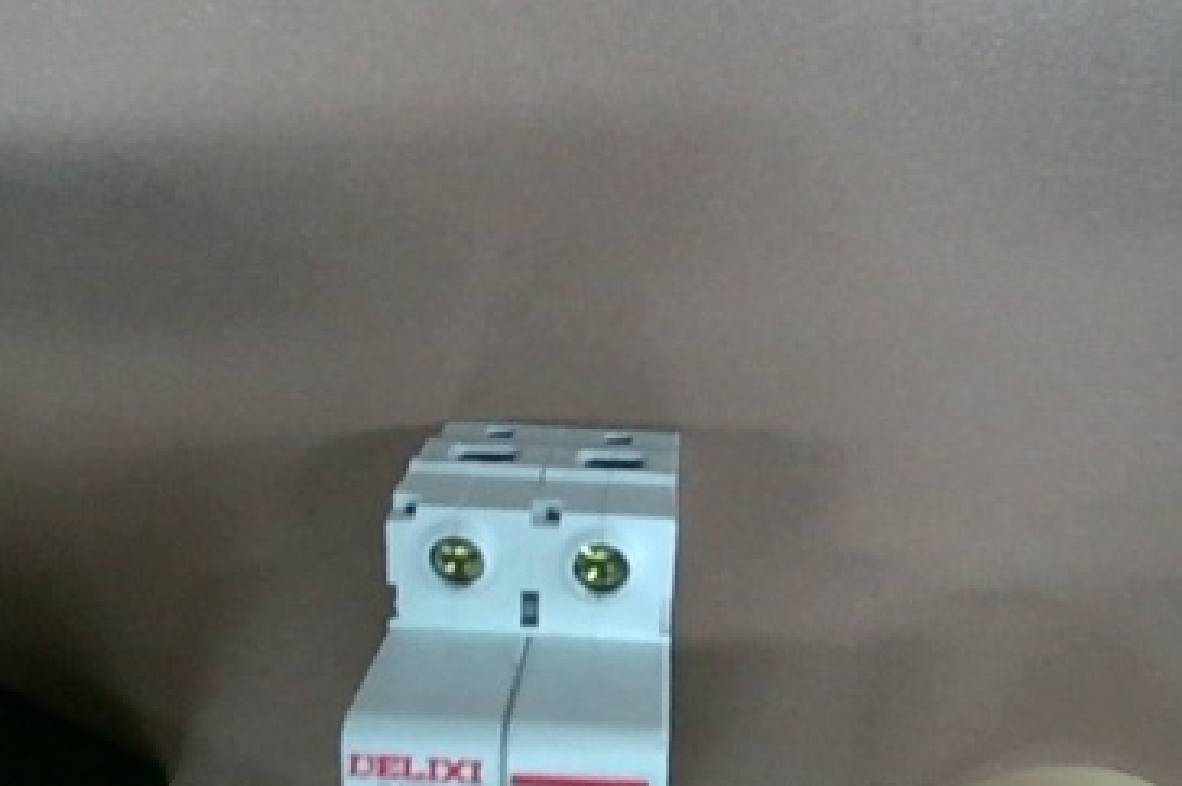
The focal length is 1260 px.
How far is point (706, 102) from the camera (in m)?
0.178
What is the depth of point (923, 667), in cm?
19.8
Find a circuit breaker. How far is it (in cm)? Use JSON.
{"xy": [521, 755], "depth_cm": 13.4}
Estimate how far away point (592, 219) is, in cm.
18.3
